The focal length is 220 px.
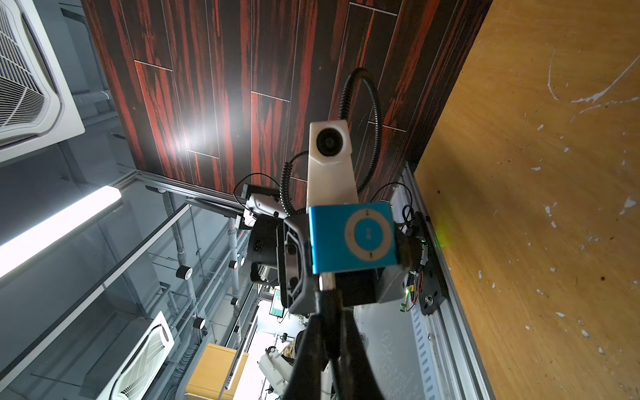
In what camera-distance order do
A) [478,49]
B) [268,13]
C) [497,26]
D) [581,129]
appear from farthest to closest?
[268,13] > [478,49] > [497,26] > [581,129]

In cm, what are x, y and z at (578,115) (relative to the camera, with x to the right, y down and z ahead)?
(24.2, -7.3, 21.2)

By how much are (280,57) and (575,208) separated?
2.020ft

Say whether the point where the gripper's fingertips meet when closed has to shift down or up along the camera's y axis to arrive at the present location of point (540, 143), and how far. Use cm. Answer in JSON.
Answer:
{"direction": "up", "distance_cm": 10.7}

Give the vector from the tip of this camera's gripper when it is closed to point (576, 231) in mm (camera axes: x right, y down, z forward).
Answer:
(217, -24, 96)

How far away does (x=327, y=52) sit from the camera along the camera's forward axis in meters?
0.560

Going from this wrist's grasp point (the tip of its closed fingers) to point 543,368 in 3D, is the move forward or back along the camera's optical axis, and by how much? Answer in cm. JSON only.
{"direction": "forward", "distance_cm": 9.9}

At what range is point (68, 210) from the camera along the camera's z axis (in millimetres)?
614

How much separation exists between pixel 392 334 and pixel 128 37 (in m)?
0.975

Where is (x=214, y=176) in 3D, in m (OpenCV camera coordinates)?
(-0.393, -0.072, 0.803)

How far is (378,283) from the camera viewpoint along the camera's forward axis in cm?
14.2

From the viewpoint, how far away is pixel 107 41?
61.2 centimetres

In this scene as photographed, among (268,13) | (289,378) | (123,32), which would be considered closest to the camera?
(289,378)

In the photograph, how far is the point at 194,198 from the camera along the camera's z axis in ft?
2.725

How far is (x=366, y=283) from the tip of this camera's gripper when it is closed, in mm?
60

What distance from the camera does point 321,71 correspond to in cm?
58.3

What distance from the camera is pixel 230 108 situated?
664 millimetres

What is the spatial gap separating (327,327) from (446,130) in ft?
1.649

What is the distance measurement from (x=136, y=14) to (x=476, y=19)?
819 millimetres

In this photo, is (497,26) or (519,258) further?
(497,26)

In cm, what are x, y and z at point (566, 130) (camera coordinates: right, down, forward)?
(23.9, -6.3, 22.0)

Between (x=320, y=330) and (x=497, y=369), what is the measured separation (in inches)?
10.67

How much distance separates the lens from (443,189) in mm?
433

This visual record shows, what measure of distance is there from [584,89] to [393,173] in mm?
502

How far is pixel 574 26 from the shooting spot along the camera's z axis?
23.6 centimetres

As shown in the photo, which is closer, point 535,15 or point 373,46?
point 535,15

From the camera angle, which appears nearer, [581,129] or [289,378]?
[289,378]
